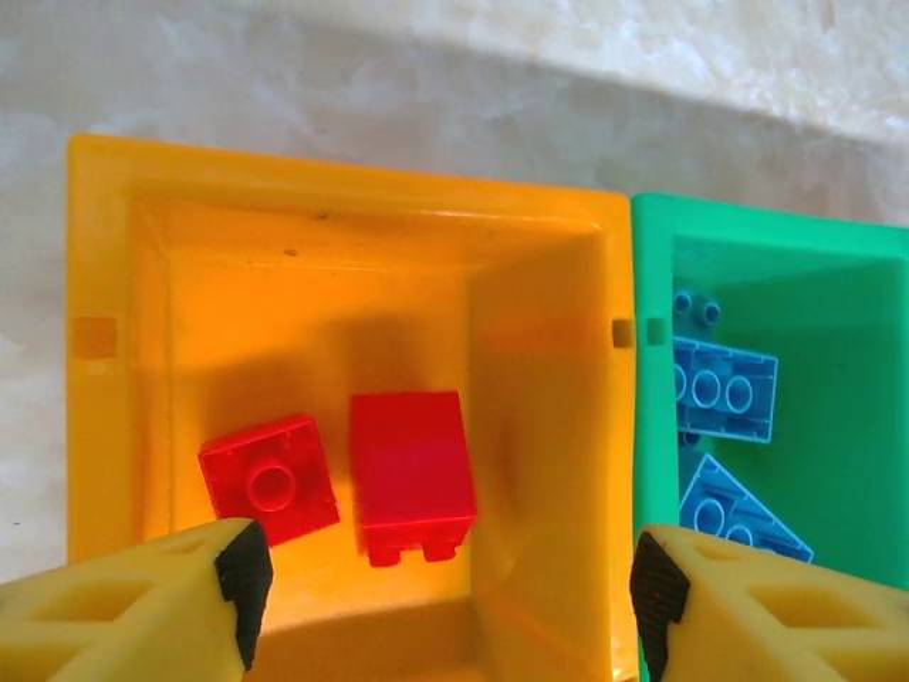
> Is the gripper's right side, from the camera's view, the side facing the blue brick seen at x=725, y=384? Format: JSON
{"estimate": "yes"}
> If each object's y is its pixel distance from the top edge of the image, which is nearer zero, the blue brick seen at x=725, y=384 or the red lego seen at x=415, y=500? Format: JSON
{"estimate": "the blue brick"}
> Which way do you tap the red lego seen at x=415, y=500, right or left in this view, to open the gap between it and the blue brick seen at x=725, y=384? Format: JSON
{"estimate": "left"}
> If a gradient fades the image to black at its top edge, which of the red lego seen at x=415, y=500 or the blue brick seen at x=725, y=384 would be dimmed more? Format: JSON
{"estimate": "the blue brick"}
